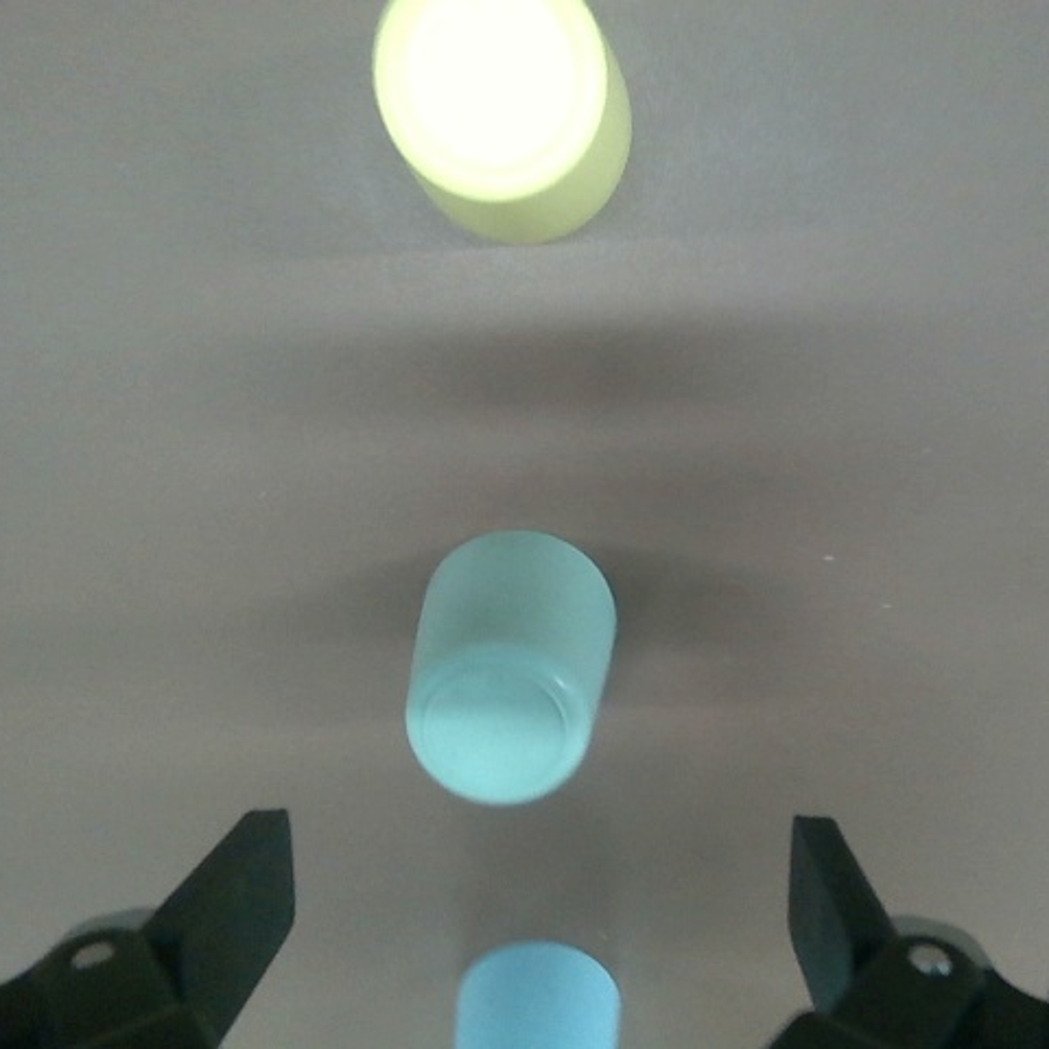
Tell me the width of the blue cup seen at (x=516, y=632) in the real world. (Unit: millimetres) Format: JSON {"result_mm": 61}
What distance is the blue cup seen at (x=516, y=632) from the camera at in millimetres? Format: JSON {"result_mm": 260}
